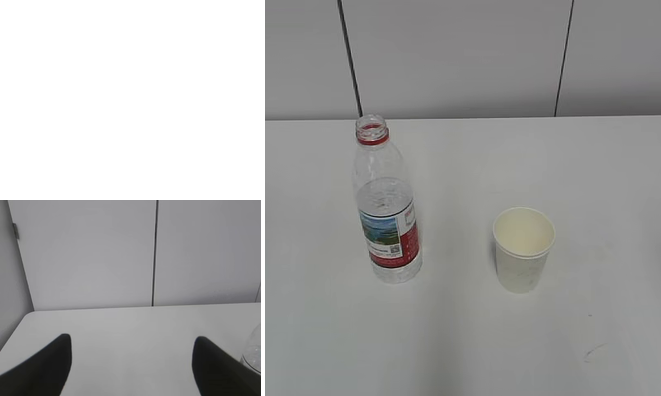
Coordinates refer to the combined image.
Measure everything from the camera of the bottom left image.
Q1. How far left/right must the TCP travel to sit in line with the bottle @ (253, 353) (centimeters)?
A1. Right 18.0 centimeters

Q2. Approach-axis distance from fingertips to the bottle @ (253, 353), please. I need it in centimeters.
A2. Around 15.0 centimeters

